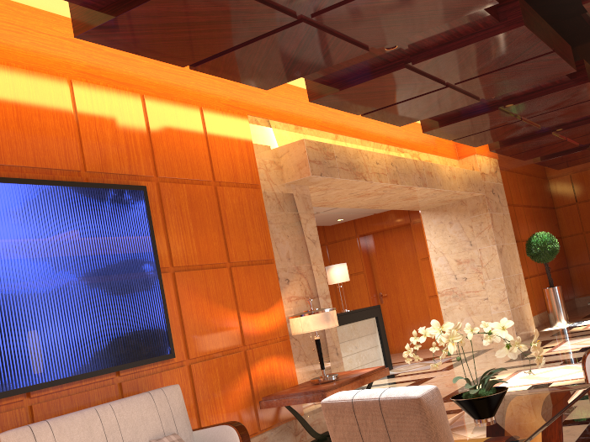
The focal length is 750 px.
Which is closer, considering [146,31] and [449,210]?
[146,31]

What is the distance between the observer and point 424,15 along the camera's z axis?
553 centimetres

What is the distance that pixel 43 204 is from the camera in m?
5.42

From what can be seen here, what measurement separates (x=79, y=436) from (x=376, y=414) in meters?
2.91

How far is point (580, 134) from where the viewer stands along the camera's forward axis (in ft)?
39.8

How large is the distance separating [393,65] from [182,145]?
2.08m

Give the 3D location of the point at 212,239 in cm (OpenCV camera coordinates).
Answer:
(-77, 17, 702)

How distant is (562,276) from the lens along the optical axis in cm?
1844

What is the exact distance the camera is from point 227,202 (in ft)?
24.1

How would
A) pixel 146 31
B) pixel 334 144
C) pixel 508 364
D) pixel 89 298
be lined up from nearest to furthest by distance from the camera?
pixel 146 31 → pixel 89 298 → pixel 334 144 → pixel 508 364

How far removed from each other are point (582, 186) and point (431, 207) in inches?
284

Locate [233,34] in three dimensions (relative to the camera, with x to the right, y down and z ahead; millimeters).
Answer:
(-427, -1303, 5250)

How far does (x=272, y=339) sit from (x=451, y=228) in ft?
23.2

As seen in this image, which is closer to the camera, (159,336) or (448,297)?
(159,336)

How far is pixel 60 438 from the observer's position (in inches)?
190

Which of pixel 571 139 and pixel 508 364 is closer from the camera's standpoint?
pixel 508 364

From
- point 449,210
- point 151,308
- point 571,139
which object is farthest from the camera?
point 449,210

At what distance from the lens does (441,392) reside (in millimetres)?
9064

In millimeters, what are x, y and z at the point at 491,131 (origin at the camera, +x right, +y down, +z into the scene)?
(2808, -1279, 10494)

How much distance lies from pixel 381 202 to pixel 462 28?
5.58 meters

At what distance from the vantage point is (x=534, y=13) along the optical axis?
664cm

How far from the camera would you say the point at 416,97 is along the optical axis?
7.87 metres

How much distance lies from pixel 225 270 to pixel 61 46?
2443mm
